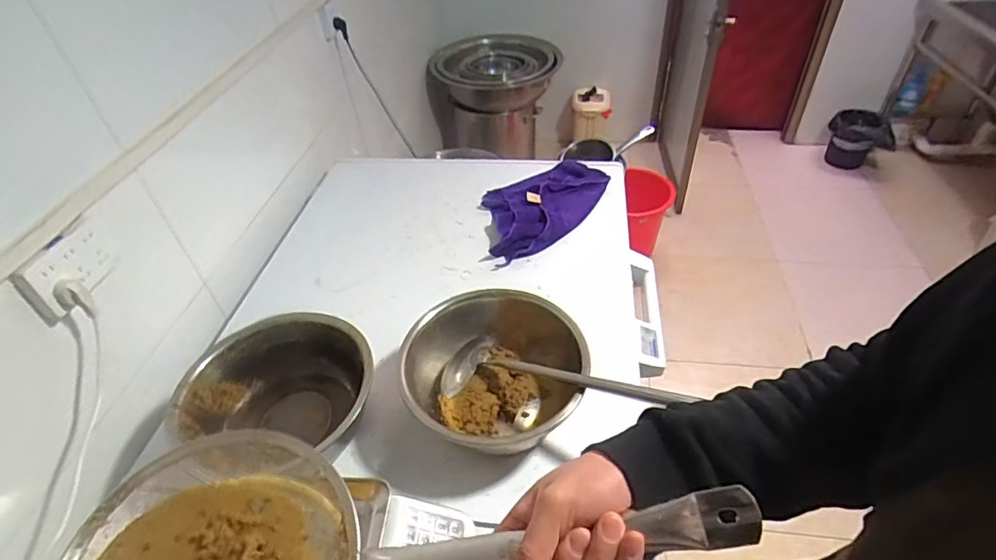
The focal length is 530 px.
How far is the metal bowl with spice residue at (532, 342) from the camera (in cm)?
87.0
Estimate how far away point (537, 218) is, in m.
1.258
